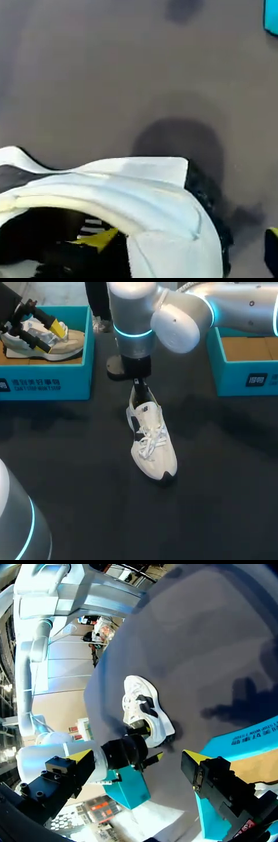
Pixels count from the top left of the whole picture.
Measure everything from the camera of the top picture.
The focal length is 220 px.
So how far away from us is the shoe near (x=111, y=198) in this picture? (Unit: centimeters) 8.7 centimeters
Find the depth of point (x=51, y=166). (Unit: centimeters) 17.8 centimeters
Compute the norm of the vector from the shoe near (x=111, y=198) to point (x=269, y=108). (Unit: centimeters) 13.5 centimeters
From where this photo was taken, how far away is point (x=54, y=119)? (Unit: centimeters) 17.8 centimeters
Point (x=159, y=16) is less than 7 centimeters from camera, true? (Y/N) N
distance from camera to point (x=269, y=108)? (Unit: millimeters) 144 millimeters
